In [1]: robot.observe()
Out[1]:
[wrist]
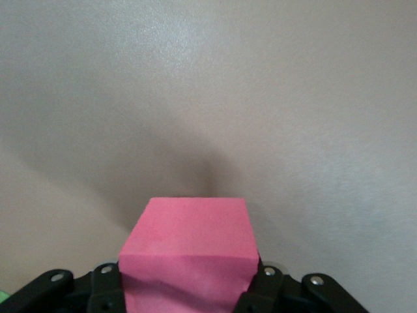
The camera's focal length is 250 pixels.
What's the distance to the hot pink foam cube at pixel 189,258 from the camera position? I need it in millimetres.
111 mm.
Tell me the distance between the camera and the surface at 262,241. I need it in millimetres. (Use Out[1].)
It's 199 mm away.
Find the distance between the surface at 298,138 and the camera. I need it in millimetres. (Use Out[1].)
I'd estimate 181 mm.
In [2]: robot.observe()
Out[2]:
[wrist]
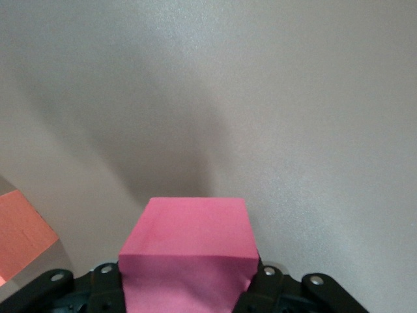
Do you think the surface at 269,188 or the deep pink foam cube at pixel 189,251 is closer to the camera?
The deep pink foam cube at pixel 189,251, by the look of it.
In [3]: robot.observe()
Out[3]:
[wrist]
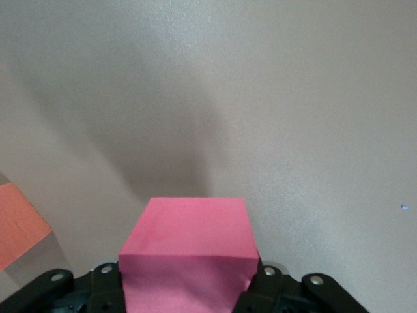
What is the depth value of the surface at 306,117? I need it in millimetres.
The depth is 217 mm.
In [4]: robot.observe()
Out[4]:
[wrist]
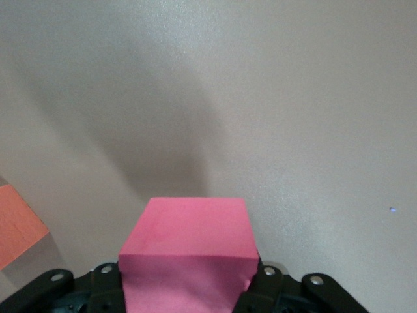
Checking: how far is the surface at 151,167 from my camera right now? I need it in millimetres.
I'd estimate 233 mm.
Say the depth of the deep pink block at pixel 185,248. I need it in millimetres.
Estimated at 115 mm.
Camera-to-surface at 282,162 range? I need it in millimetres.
That's 232 mm.
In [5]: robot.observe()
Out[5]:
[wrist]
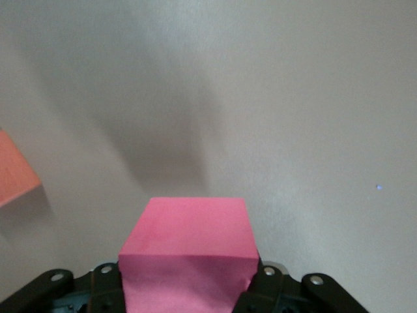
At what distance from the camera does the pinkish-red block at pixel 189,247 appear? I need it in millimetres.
115 mm or so.
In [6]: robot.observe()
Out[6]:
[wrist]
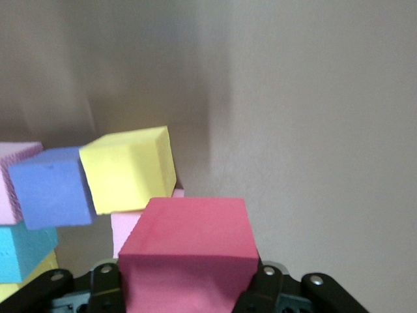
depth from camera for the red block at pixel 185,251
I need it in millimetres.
Its depth is about 116 mm.
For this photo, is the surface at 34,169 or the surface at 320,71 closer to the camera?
The surface at 34,169, by the look of it.
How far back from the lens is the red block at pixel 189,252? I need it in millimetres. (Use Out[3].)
I'd say 113 mm.
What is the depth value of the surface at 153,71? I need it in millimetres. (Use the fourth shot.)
216 mm.
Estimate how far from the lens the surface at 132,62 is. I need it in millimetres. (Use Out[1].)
Maybe 179 mm.
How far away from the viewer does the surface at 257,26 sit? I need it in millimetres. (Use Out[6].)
230 mm from the camera.
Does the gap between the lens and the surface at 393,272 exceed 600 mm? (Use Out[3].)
no
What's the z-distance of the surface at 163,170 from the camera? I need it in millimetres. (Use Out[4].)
The depth is 234 mm.
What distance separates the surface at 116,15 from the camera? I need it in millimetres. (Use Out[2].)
Around 197 mm.
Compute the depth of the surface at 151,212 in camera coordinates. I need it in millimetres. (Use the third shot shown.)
The surface at 151,212 sits about 149 mm away.
